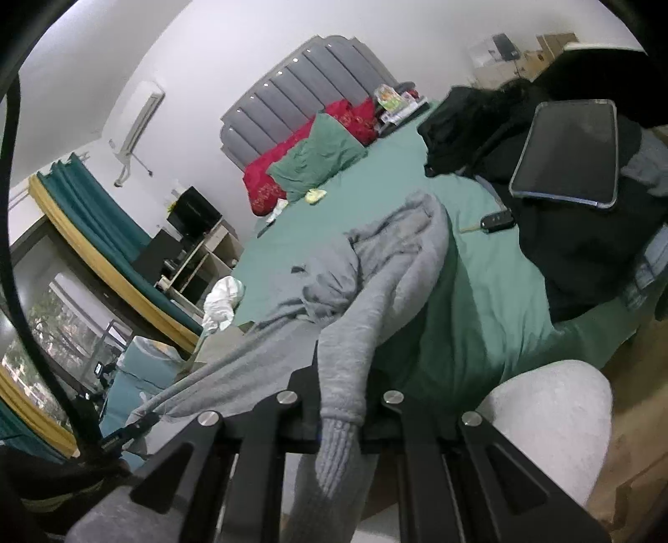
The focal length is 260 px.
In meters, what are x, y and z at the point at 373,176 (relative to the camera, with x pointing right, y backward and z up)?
(0.142, -0.921, 0.405)

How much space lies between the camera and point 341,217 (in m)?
0.83

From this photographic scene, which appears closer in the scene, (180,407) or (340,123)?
(180,407)

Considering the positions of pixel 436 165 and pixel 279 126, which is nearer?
pixel 436 165

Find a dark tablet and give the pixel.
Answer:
(568,154)

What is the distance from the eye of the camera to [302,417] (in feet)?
0.24

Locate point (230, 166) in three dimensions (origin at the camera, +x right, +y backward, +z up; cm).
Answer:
(-99.1, -205.0, 106.7)

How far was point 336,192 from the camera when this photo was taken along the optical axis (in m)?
1.07

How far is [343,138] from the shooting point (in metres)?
1.25

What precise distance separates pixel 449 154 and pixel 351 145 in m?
0.84

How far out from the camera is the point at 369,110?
4.341 ft

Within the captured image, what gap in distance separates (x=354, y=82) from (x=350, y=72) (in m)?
0.09

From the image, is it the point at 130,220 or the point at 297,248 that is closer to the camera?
the point at 297,248

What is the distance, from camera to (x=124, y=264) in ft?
5.21

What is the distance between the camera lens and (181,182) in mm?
2123

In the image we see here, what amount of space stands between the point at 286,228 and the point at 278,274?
0.42 metres

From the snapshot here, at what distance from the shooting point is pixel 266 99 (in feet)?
5.41

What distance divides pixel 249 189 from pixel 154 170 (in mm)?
1389
